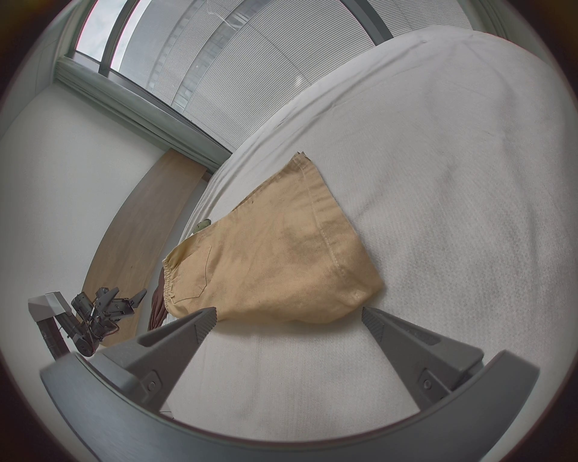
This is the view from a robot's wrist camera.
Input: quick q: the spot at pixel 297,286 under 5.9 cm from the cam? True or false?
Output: false
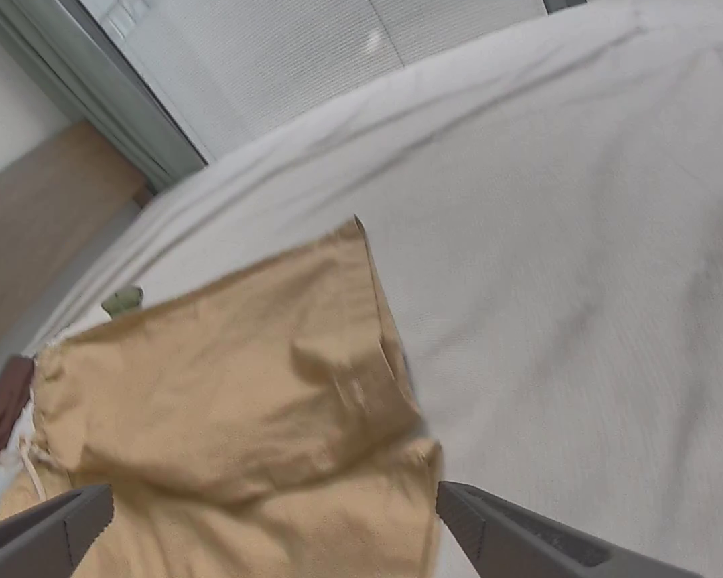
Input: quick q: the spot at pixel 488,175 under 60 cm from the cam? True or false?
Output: true
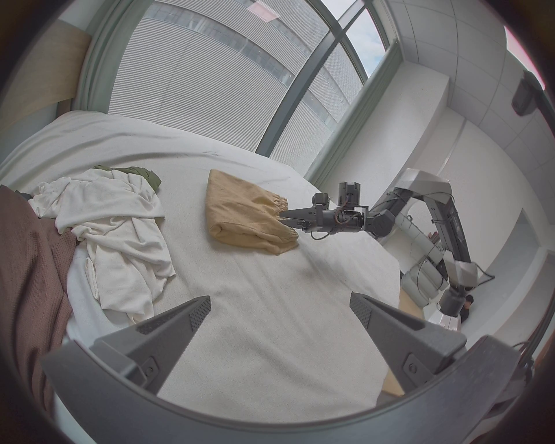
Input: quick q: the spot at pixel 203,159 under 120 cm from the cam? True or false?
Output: true
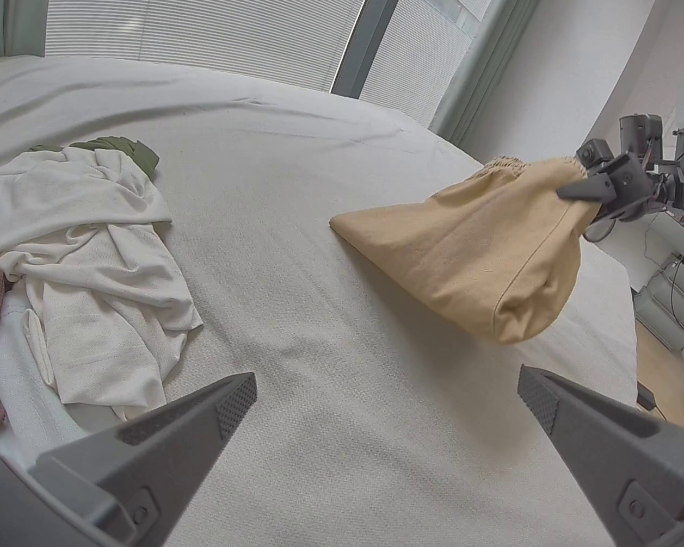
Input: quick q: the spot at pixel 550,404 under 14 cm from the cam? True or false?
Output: true
